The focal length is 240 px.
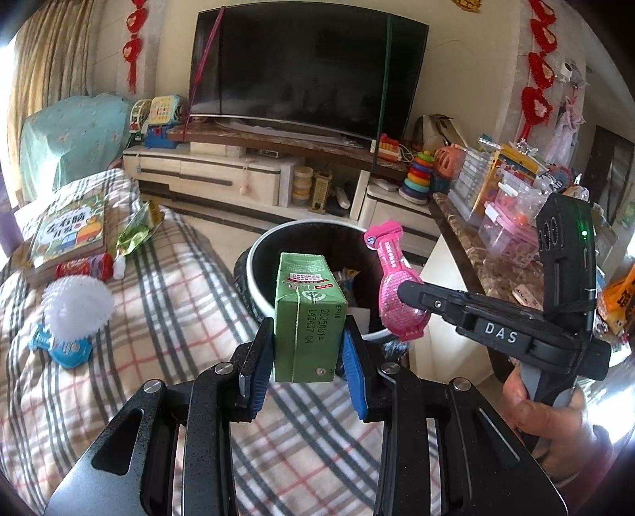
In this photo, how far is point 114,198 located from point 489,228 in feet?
2.77

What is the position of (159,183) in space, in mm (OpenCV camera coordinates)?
(-900, -477, 1265)

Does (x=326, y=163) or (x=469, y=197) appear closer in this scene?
(x=469, y=197)

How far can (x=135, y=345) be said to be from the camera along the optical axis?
7.04 inches

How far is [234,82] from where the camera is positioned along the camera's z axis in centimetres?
101.8

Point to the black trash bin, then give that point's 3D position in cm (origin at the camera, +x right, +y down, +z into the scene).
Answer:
(278, 242), at (-3.6, -2.5, 32.1)

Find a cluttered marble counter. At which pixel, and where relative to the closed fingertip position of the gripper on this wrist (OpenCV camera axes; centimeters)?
(476, 254), offset (39.6, -5.0, 33.7)

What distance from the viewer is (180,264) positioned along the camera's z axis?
0.27m

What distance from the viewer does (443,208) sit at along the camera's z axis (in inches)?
26.44

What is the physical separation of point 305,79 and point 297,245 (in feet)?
3.37

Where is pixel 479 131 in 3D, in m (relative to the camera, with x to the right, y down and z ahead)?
(0.988, -0.740, 0.984)

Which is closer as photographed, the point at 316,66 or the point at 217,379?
the point at 217,379

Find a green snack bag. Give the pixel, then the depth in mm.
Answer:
[137, 232], 270 mm

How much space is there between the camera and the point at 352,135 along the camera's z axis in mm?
1054

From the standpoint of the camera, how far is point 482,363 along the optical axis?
0.42 m

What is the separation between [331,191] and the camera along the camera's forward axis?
1290 millimetres

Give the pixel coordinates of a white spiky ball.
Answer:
(77, 308)

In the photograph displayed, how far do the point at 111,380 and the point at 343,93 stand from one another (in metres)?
1.22

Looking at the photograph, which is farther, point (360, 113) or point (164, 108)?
point (164, 108)

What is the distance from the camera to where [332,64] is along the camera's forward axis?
84.7cm

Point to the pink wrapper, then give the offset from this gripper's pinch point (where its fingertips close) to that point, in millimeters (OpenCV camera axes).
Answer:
(392, 295), offset (70, -8, 58)

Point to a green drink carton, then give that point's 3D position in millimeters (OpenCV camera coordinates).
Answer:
[308, 318], at (1, 24, 100)

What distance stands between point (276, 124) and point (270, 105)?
0.358 feet
